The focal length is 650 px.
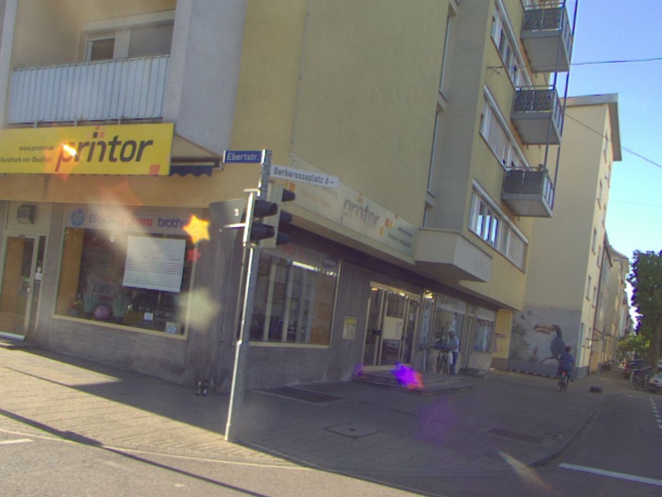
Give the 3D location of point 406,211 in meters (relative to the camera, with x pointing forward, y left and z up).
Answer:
(16.08, -1.79, 0.82)

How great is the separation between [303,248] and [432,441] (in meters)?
5.07

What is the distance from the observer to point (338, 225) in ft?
41.2

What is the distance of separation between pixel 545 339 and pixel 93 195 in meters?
31.9

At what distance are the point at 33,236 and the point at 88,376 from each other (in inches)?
158

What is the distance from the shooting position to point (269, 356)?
12.7 meters

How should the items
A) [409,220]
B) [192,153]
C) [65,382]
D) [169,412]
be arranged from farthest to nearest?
[409,220] → [192,153] → [65,382] → [169,412]

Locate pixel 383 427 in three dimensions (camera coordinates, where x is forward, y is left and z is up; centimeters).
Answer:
(1057, -86, -281)

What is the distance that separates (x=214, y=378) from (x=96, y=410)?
9.55 feet

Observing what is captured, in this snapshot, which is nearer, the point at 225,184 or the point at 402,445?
the point at 402,445

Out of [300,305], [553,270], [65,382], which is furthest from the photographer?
[553,270]

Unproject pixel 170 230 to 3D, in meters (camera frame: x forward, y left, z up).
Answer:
(11.70, 2.91, 0.30)

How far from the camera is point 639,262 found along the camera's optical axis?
1906 inches

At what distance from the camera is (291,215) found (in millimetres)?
10871

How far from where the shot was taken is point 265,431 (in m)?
8.75

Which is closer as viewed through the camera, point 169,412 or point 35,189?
point 169,412

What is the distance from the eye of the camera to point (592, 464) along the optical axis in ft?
35.2

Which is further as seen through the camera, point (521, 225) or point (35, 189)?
point (521, 225)

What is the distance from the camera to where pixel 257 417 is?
31.6ft

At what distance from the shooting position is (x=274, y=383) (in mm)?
13000

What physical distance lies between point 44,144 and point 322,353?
292 inches

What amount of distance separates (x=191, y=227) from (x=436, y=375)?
37.5 feet

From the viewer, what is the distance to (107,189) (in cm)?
1213
